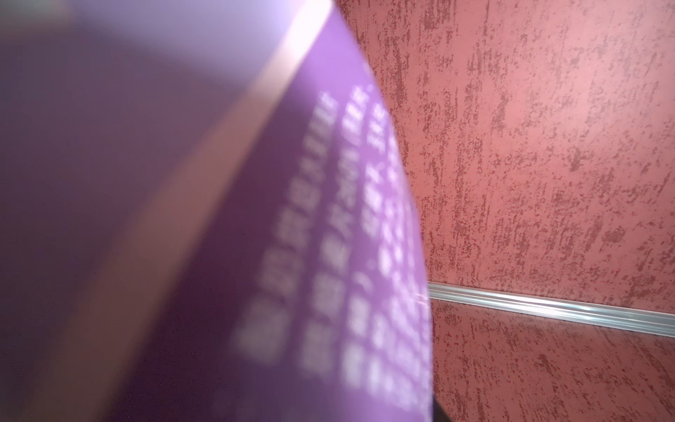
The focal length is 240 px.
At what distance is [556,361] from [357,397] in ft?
2.378

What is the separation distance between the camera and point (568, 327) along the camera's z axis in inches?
22.80

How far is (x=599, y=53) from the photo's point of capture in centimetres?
39.2

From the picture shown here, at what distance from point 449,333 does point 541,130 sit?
1.566ft

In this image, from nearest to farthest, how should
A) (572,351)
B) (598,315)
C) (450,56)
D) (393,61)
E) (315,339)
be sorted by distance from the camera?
(315,339), (450,56), (393,61), (572,351), (598,315)

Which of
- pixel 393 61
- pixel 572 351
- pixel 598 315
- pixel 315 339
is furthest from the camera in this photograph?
pixel 598 315

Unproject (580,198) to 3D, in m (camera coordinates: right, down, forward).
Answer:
(0.517, -0.016, 0.493)

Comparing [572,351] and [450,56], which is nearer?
[450,56]

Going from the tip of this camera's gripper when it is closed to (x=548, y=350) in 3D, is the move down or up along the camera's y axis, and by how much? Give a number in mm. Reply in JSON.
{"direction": "down", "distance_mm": 258}

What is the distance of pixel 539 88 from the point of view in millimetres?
437

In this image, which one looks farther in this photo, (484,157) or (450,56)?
(484,157)

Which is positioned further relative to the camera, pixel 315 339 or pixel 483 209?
pixel 483 209

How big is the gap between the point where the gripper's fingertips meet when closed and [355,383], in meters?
0.035

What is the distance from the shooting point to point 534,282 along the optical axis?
612 millimetres

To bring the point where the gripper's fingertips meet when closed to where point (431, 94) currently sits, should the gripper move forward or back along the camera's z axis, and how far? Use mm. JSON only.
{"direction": "forward", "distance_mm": 408}

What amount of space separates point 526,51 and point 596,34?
92mm

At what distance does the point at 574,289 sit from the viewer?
1.922 ft

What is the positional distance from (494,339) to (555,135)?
0.450 metres

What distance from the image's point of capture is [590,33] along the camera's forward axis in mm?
385

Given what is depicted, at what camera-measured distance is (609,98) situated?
0.412m

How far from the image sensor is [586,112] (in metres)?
0.430

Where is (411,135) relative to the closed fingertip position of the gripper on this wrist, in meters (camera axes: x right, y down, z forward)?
(0.182, -0.206, 0.456)

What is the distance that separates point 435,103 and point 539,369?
0.583m

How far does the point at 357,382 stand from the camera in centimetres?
6.2

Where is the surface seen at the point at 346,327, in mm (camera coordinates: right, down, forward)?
(3, 30, 63)

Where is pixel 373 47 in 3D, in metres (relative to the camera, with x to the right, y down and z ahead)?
(0.085, -0.314, 0.501)

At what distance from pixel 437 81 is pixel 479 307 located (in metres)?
0.561
